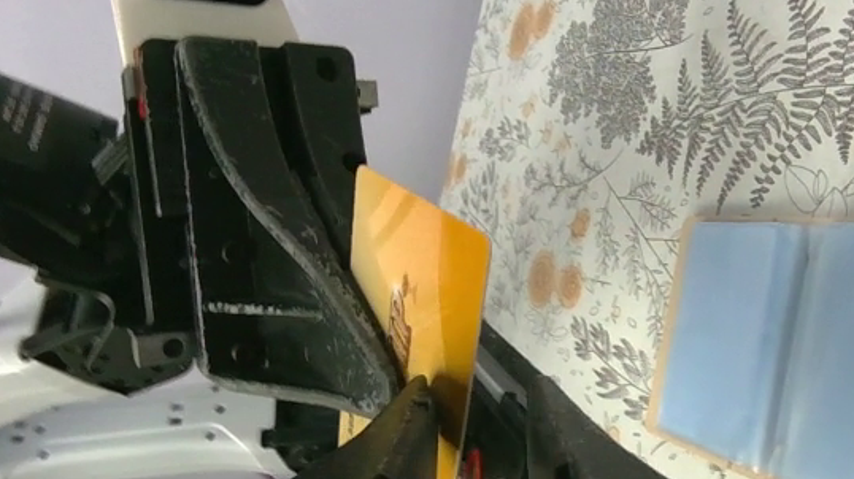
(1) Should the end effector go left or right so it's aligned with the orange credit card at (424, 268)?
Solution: left
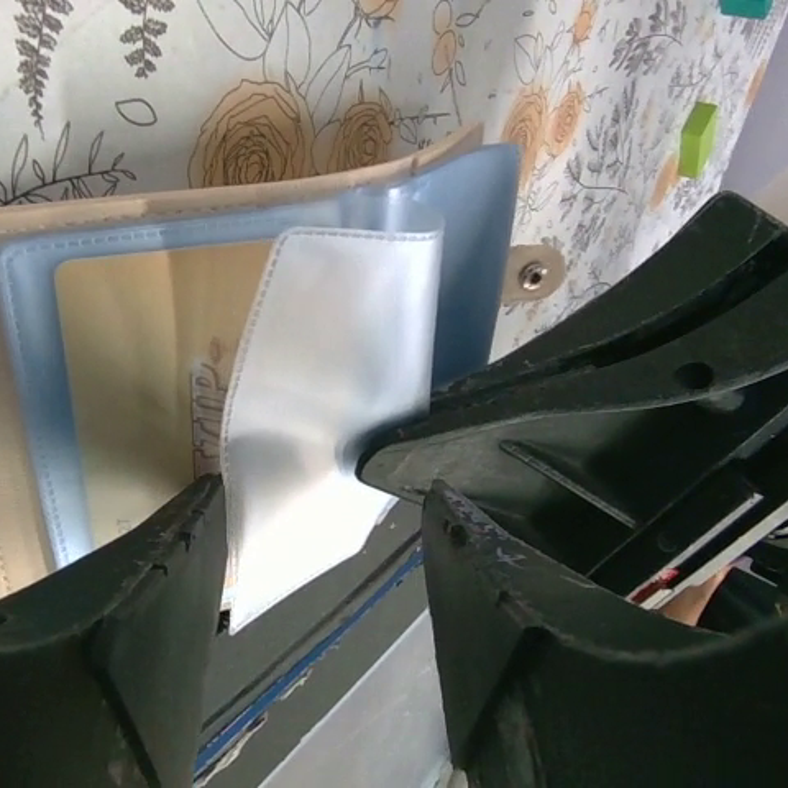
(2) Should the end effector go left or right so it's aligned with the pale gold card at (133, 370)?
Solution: left
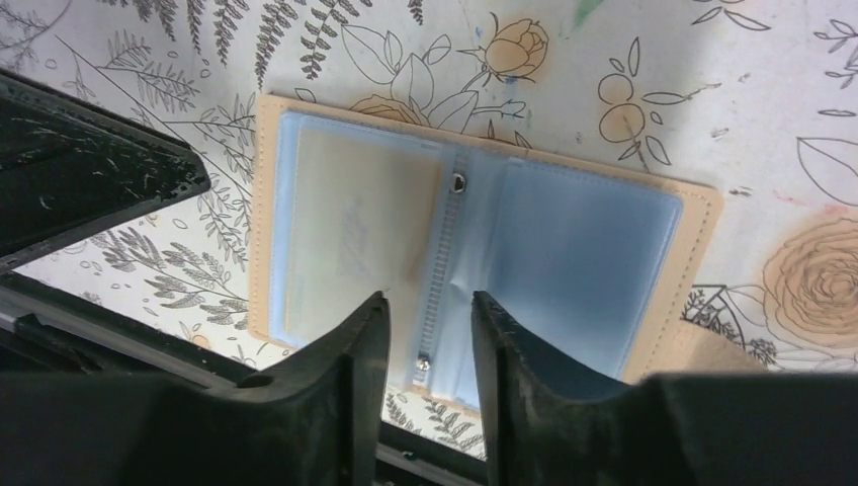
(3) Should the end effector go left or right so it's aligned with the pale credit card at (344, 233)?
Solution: left
